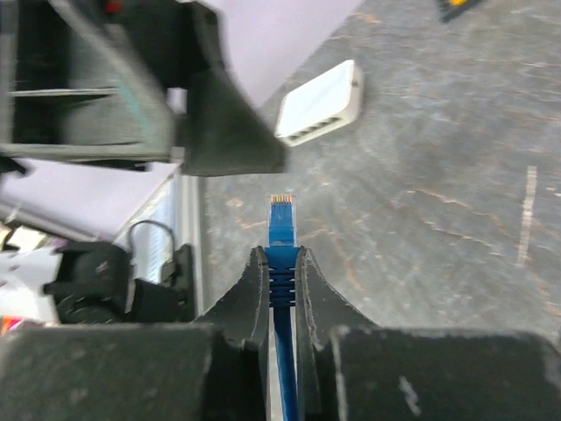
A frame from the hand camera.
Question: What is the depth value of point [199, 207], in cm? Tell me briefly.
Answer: From where the picture was taken, point [199, 207] is about 57 cm away.

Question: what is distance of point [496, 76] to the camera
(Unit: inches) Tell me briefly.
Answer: The camera is separated from point [496, 76] by 12 in.

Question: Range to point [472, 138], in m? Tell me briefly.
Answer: The distance between the lens and point [472, 138] is 0.29 m.

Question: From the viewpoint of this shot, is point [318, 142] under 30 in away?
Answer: Yes.

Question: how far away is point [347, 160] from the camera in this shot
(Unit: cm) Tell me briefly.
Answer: Seen from the camera, point [347, 160] lies at a depth of 38 cm.

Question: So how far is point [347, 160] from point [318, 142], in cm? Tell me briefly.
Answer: As the crow flies, point [347, 160] to point [318, 142] is 6 cm.

